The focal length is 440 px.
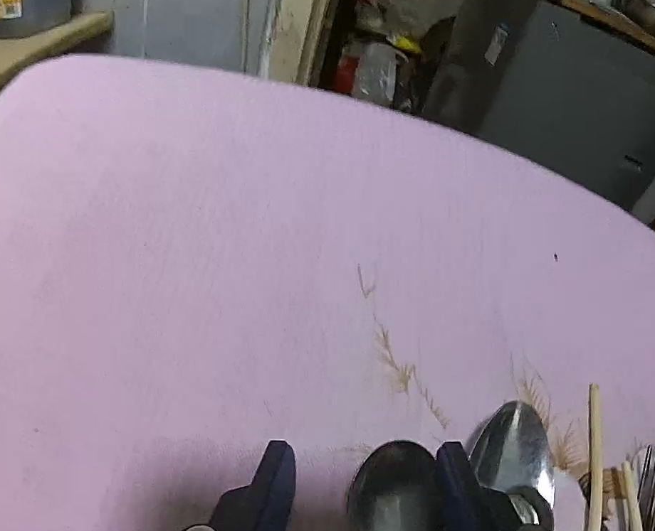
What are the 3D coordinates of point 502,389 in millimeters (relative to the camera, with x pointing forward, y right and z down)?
(155, 68, 47)

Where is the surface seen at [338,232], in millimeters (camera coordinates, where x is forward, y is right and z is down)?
(188, 5, -14)

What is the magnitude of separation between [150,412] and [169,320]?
0.035 m

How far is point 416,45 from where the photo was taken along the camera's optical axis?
1.417 m

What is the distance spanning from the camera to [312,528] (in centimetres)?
10.9

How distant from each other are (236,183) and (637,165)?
1.036 metres

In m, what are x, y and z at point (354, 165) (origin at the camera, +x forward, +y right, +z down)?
(0.209, 0.012, -0.048)

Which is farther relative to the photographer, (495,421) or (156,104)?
(156,104)

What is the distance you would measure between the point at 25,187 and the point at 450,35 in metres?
1.308

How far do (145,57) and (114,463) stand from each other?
52.6cm

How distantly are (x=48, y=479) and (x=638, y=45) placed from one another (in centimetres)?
107.1

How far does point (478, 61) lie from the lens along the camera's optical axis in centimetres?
91.2

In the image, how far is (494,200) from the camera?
221mm

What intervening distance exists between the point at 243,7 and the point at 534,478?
0.518m

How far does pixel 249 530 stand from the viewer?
0.246 feet

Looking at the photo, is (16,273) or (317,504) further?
(16,273)

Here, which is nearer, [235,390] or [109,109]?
[235,390]

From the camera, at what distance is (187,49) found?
0.477 m

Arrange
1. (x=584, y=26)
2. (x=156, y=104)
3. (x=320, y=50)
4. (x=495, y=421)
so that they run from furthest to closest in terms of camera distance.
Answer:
(x=584, y=26), (x=320, y=50), (x=156, y=104), (x=495, y=421)

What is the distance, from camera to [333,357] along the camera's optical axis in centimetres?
15.1

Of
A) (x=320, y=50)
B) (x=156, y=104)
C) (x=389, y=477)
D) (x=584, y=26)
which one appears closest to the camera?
(x=389, y=477)

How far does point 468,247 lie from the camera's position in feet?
0.654

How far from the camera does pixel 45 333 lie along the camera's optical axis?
0.424 feet
